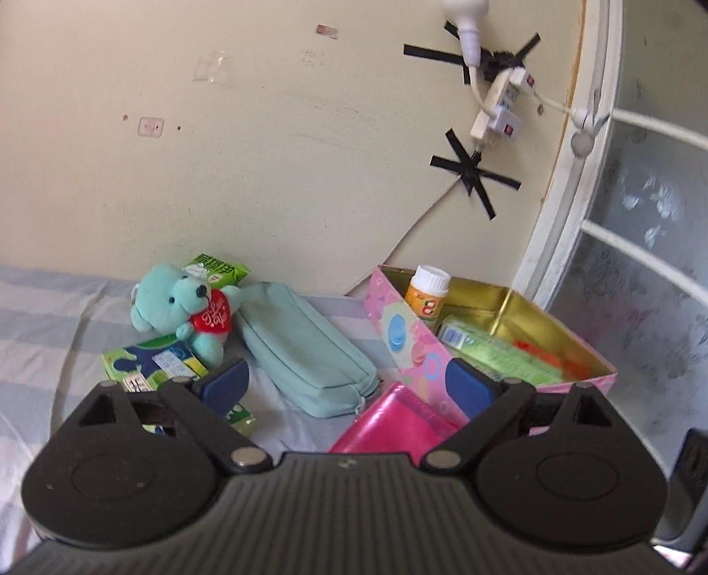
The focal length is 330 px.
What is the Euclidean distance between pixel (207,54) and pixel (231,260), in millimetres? Looks like 299 mm.
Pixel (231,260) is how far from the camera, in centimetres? I'd estimate 46.7 cm.
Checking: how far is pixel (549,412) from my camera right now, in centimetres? 8.0 cm, roughly.
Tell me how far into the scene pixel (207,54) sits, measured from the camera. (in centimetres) About 31.9 cm.
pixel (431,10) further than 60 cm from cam no
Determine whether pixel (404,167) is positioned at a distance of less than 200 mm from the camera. no
